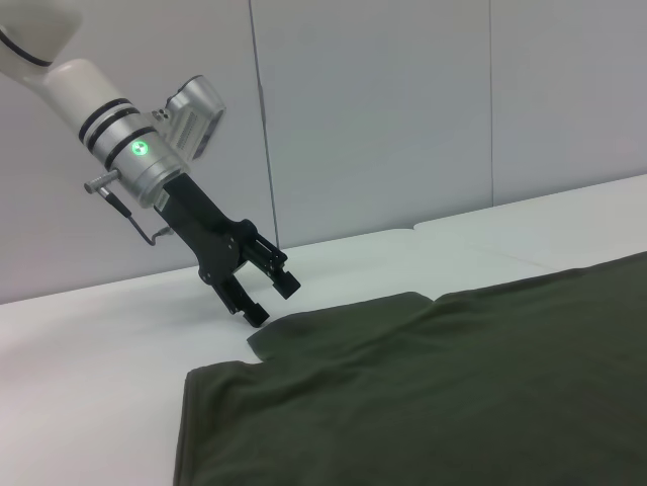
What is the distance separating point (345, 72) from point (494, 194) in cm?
34.6

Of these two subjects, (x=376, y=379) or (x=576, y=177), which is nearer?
(x=376, y=379)

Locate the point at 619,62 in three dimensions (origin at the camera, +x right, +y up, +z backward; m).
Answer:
(0.500, 0.315, -1.068)

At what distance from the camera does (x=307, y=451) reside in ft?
1.228

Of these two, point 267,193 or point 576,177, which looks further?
point 576,177

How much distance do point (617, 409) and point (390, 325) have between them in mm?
211

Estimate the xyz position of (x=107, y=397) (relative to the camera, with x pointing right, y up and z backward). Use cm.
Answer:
(-17.4, -11.9, -48.3)

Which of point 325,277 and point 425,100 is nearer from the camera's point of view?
point 325,277

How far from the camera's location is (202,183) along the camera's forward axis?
2.672 ft

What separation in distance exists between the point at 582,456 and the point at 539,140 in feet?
2.624

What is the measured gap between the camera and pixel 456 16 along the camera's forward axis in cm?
92.4

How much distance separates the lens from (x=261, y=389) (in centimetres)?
45.6

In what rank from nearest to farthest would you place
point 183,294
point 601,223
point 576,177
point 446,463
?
point 446,463, point 183,294, point 601,223, point 576,177

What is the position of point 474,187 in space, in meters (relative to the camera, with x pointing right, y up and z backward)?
(0.239, 0.094, -1.012)

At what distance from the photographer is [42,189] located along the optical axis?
73.2cm

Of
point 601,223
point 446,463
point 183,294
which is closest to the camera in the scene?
point 446,463

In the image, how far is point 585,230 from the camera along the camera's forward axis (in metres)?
0.825

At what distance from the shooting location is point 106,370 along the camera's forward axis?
1.742 ft

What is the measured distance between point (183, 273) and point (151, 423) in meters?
0.377

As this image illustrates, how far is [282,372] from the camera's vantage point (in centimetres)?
48.2

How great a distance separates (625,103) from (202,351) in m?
0.905

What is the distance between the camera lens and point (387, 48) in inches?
34.88

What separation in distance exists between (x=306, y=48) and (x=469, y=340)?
50.0cm
